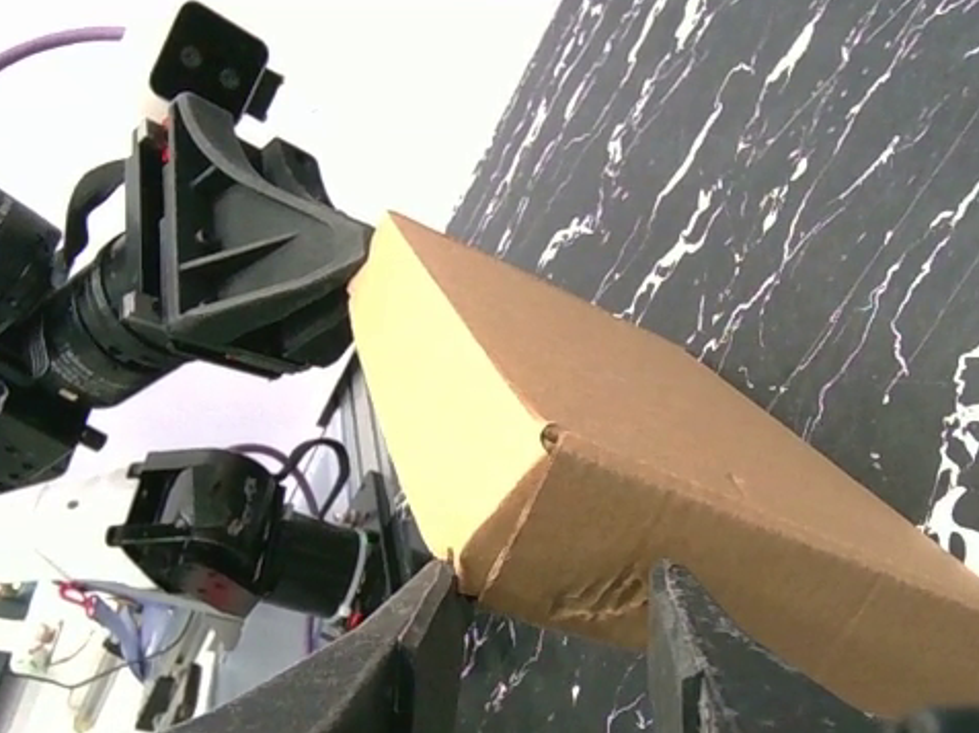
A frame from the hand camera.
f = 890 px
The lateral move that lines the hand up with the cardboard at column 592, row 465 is 0.6 centimeters right.
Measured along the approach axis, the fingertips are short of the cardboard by 0.7 centimeters.
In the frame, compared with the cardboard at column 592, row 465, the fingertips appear lower.
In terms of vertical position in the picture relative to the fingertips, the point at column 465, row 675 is further down.
